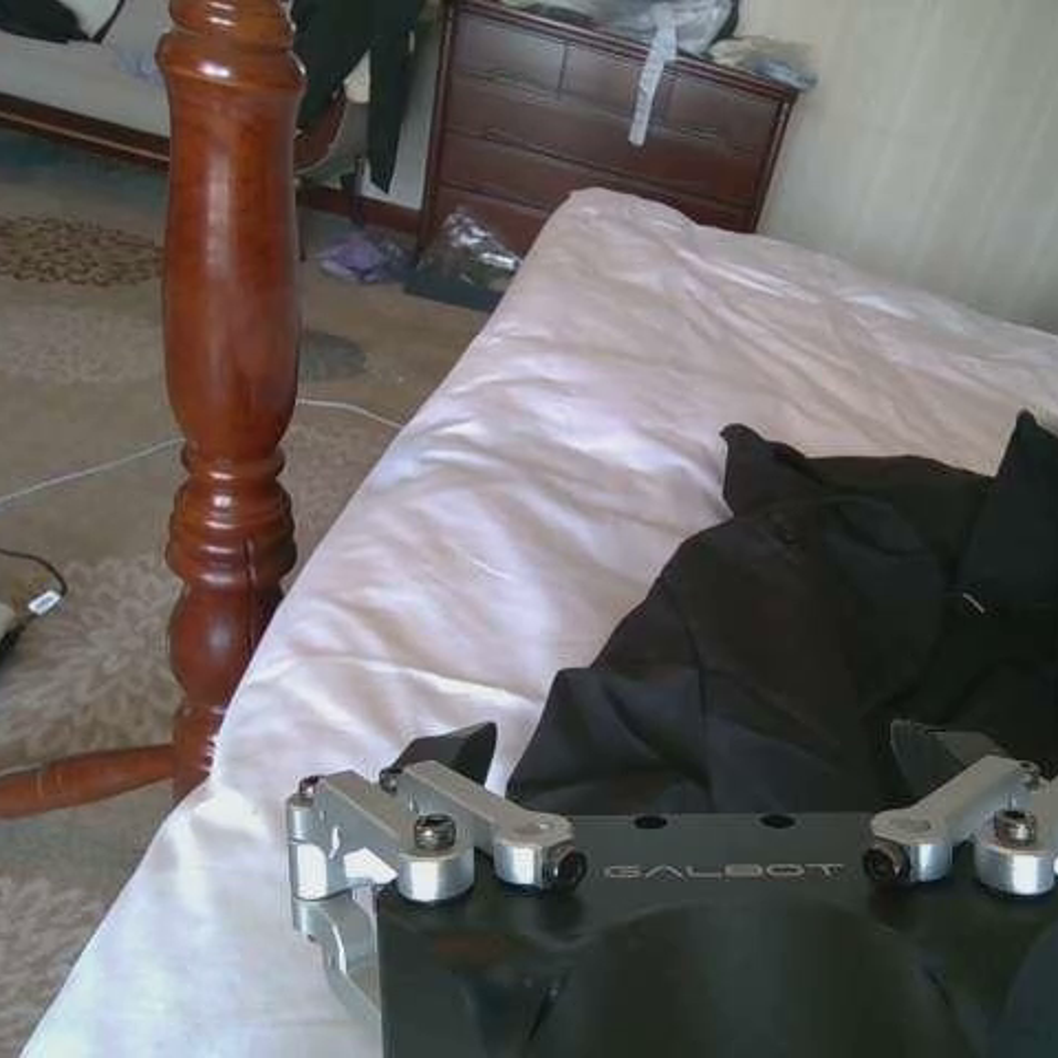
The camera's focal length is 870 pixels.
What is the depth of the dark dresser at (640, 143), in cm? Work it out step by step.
Actual span ≈ 113.7 cm
Edges: (435, 119), (774, 160)
Span in the image = √((774 − 435)² + (160 − 119)²) = 341 px
Depth = focal length × actual span / span in the image = 870 × 113.7 / 341 = 290.1 cm
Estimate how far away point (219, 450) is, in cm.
68.0
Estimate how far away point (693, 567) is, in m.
0.46
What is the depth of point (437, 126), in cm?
287.9
